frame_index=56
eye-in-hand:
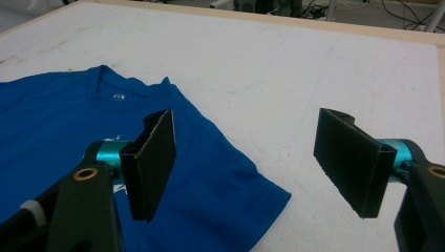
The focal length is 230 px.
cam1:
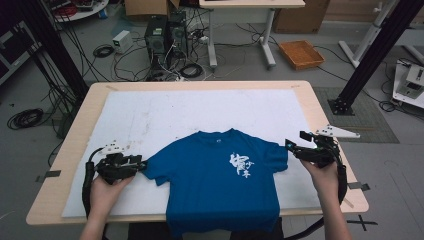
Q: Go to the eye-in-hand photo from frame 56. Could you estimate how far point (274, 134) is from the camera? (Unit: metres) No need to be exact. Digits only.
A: 0.23
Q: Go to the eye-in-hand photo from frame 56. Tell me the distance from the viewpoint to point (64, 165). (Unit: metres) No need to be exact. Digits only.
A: 0.23
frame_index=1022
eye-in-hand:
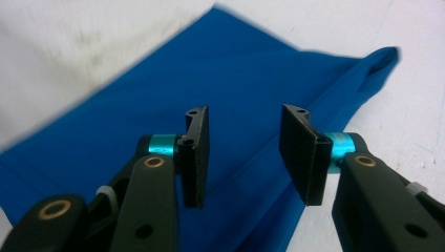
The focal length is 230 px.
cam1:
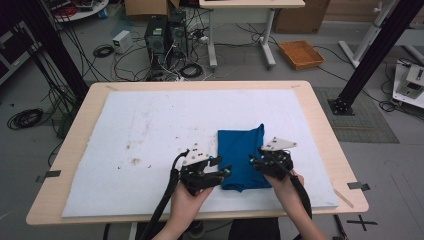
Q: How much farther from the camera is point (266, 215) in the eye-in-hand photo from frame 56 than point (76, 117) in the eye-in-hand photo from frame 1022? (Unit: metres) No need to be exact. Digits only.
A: 0.02
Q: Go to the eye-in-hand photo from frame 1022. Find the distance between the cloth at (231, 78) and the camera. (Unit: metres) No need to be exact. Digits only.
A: 0.18
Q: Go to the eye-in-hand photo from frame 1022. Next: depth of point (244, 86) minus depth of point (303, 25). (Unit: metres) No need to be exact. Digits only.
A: -0.06
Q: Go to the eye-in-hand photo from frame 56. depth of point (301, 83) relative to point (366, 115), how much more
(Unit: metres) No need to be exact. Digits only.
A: 0.05
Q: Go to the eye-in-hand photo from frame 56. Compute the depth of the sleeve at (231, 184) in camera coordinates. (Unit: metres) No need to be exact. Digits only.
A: 0.19
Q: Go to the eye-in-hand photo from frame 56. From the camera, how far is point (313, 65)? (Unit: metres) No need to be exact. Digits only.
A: 0.30
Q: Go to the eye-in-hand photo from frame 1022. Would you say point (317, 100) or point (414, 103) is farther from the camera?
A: point (414, 103)
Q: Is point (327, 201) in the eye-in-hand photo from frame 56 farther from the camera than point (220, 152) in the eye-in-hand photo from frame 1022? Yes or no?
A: Yes.
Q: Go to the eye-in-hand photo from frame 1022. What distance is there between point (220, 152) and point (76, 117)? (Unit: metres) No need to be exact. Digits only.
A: 0.10
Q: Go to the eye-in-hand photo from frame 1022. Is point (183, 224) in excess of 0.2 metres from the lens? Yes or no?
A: No.
